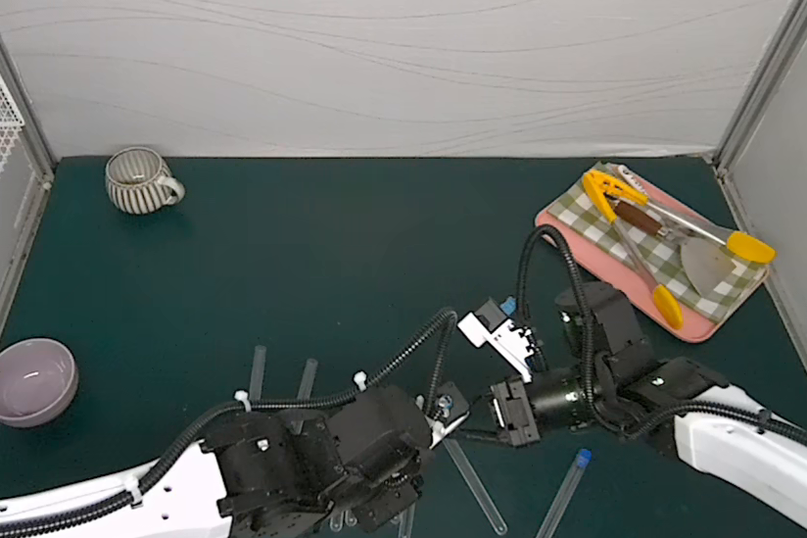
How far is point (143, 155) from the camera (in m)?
1.166
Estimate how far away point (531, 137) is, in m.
1.247
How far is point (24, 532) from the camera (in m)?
0.430
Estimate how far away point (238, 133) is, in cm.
123.0
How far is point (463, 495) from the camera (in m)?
0.871
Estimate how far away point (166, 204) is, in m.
1.142
